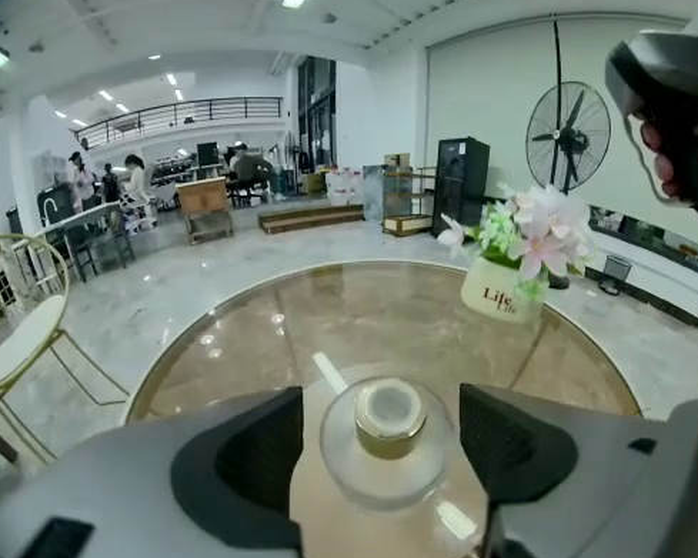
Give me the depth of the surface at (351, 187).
143 inches.
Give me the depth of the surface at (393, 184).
101 inches.
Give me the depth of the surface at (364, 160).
151 inches.
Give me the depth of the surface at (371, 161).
144 inches.
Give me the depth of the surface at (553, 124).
38 inches.
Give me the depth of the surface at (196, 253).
91 inches.
